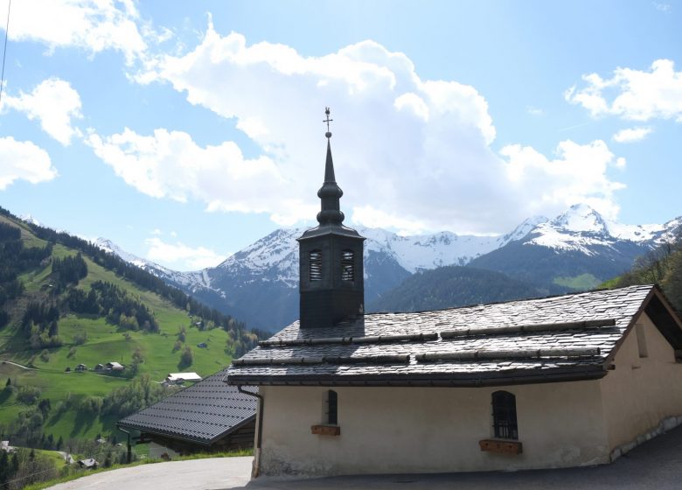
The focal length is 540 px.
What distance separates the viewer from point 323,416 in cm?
1531

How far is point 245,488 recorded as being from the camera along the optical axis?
14680 millimetres

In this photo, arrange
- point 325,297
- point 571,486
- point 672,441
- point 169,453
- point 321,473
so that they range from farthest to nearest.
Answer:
point 169,453 → point 325,297 → point 321,473 → point 672,441 → point 571,486

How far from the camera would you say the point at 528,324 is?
41.8 feet

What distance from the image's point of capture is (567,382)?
1103 cm

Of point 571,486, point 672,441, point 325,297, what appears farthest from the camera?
point 325,297

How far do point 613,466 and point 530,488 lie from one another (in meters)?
2.04

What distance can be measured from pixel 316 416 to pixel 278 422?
1.64 m

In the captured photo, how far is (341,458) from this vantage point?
14.5 m

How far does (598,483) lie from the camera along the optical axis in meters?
9.49

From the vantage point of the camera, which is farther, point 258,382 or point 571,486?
point 258,382

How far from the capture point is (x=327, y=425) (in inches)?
581

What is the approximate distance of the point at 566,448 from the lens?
35.7ft

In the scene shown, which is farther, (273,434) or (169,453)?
(169,453)

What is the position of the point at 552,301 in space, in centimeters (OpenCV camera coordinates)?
(573, 153, 1455)

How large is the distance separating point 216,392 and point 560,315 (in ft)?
63.1

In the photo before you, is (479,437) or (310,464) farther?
(310,464)

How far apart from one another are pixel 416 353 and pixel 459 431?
2.05 m

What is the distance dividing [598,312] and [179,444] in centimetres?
2070

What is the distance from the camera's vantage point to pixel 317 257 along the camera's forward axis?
21.2 m

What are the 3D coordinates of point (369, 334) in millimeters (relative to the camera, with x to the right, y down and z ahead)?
(881, 2778, 16609)

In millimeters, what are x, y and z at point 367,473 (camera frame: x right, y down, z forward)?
(688, 5900, 13828)

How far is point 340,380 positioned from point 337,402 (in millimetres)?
1347
